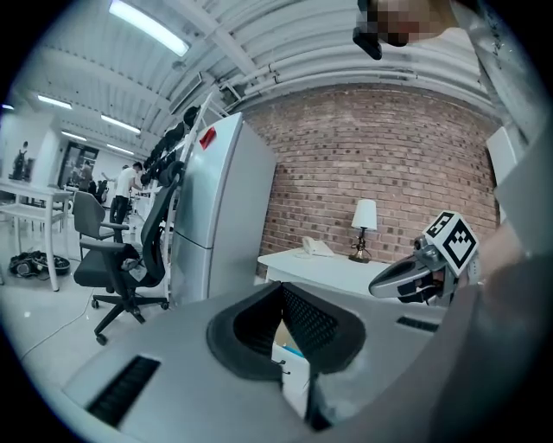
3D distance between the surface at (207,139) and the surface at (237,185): 396 mm.
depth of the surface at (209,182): 679 mm.
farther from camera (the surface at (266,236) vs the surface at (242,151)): The surface at (266,236).
